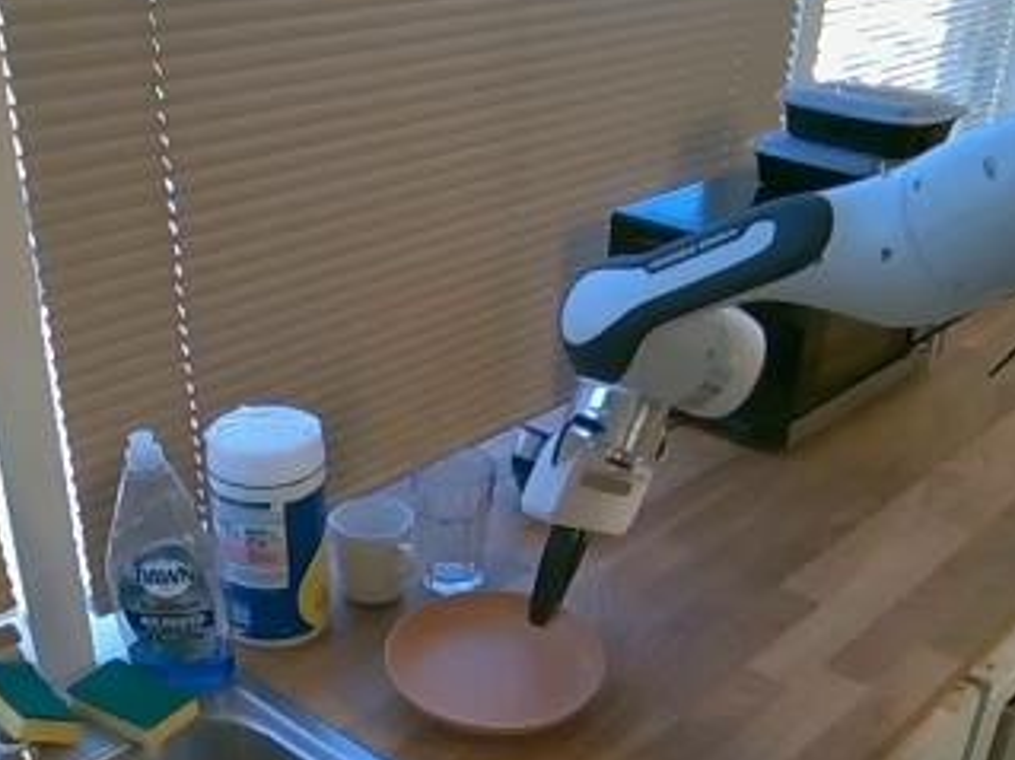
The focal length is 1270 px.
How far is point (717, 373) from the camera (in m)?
1.034
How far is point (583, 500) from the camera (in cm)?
113.4
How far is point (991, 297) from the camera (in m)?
0.837
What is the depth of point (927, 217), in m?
0.818
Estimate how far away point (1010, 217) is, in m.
0.780
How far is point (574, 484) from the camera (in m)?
1.104
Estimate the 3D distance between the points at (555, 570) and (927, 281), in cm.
43.2
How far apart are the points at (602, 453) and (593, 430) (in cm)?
2.2
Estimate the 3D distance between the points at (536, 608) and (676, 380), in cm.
26.6
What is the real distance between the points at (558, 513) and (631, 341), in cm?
17.4
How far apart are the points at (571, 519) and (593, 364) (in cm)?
16.4
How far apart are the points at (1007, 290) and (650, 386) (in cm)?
28.0
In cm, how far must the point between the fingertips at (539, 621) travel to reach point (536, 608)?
1.5
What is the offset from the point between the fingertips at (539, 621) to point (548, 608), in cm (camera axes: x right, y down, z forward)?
0.7, -1.3, -1.5
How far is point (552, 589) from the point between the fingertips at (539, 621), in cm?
3.7
